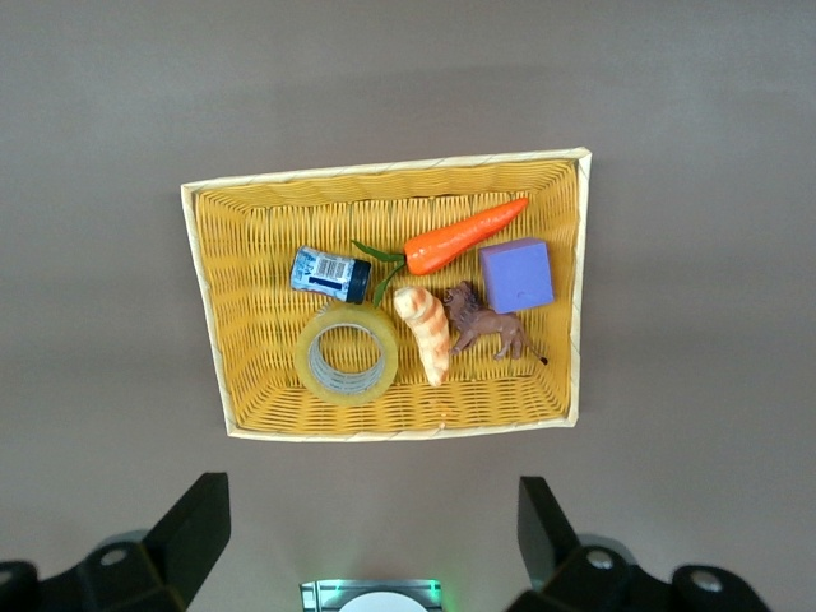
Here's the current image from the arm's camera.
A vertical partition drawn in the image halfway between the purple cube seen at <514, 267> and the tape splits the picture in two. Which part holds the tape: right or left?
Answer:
left
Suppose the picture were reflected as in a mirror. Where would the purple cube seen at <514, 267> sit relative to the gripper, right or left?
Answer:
left
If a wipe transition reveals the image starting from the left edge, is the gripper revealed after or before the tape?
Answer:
after
